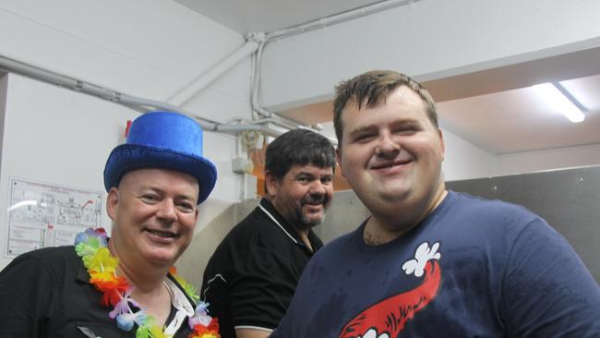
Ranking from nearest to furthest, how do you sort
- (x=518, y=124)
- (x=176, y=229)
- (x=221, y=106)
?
(x=176, y=229) < (x=221, y=106) < (x=518, y=124)

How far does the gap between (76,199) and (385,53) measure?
1690 mm

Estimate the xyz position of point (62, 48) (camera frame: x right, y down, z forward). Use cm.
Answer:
(-102, -52, 236)

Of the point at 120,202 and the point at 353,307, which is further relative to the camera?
the point at 120,202

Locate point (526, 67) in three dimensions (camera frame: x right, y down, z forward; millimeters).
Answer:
(1055, -470, 2564)

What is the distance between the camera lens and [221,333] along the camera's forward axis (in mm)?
1621

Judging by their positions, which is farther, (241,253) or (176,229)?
(241,253)

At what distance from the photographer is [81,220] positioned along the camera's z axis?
2.32 metres

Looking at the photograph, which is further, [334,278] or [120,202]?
[120,202]

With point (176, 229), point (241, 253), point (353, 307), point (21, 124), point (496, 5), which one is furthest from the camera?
point (496, 5)

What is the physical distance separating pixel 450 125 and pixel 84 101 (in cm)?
335

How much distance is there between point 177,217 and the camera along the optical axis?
123cm

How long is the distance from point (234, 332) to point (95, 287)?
1.89 feet

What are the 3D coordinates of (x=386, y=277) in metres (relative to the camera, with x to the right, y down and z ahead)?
(0.15, 0.19, 0.95)

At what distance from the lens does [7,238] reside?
2.09m

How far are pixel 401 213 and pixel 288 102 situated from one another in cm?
230

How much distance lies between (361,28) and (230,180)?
1.12m

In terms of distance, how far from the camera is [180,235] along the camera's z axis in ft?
4.10

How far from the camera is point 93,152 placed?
8.00 feet

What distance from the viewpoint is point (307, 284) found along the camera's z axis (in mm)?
1125

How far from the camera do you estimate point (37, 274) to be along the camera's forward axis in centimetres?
108

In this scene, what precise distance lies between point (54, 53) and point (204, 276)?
1250 mm

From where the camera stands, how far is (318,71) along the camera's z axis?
10.3ft
